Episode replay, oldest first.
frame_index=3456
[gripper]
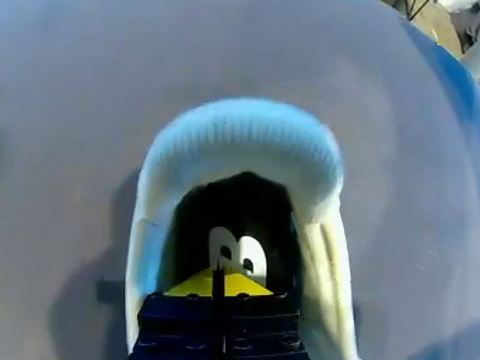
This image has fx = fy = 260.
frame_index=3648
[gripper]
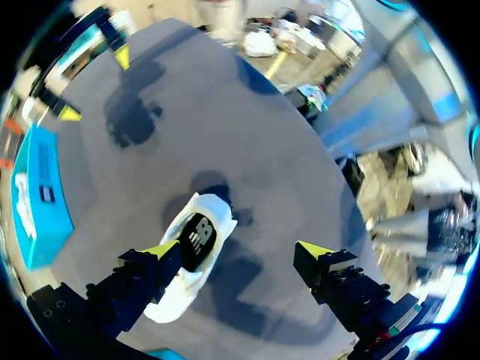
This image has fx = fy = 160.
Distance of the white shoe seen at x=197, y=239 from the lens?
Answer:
9.3 in
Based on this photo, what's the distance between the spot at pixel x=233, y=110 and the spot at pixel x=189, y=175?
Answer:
6.6 in
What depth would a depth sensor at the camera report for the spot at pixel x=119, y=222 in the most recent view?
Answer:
10.0 in
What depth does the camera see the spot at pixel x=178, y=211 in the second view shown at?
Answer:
10.9 in
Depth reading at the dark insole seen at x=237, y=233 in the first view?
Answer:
4.6 in
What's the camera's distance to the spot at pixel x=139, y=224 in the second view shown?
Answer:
10.3 in
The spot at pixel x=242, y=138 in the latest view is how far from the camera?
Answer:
12.3 in
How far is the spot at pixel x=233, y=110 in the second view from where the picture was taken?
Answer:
12.5 in
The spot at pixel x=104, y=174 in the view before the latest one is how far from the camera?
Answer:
6.1 in
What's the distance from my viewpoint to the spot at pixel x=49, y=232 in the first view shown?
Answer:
5.5 in
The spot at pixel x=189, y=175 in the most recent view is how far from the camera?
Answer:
11.4 in
